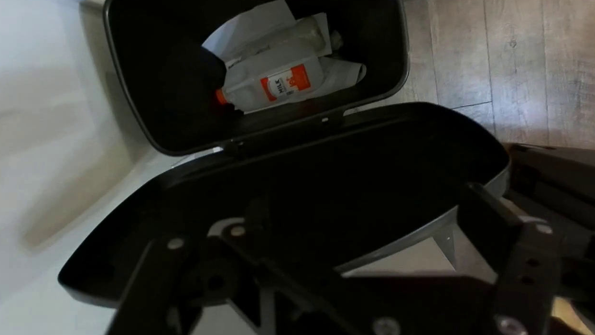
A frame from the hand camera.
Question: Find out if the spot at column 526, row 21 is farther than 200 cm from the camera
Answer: No.

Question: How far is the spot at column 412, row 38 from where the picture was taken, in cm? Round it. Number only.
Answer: 101

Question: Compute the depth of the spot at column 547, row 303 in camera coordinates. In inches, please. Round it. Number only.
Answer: 3

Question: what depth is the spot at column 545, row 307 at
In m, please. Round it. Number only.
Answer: 0.07

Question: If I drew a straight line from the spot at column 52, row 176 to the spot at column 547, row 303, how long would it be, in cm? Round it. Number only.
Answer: 52

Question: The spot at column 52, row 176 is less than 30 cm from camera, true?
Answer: No.

